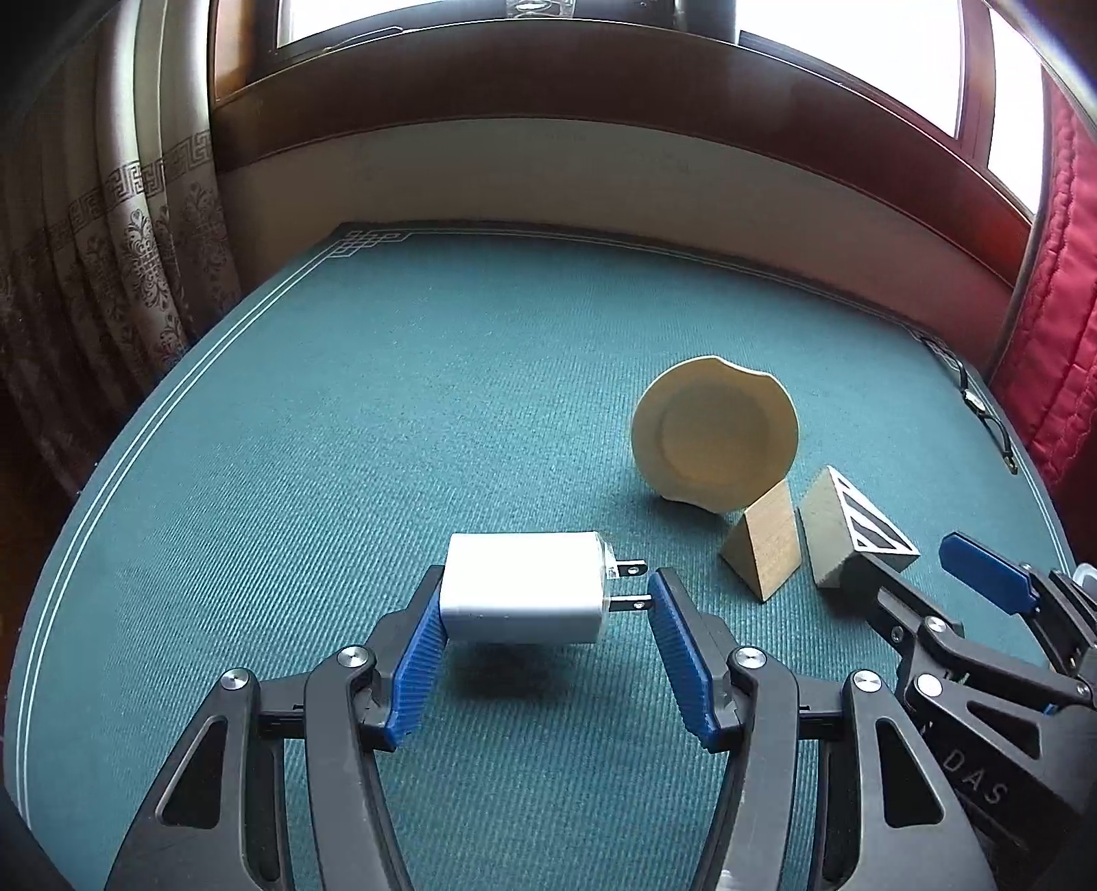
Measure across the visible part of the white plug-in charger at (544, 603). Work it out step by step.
True size ≈ 3.0 cm
Edges: (543, 533), (545, 643)
Size in the image = √((545 - 543)² + (643 - 533)²) = 110 px
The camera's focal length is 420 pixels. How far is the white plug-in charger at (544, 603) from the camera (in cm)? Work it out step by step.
Depth = focal length · true size / size in the image = 420 · 3.0 / 110 = 11.5 cm
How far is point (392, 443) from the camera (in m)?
0.18
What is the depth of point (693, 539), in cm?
15.9
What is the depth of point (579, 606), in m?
0.10
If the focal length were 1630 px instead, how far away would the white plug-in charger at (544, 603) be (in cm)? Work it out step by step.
Depth = focal length · true size / size in the image = 1630 · 3.0 / 110 = 44.5 cm
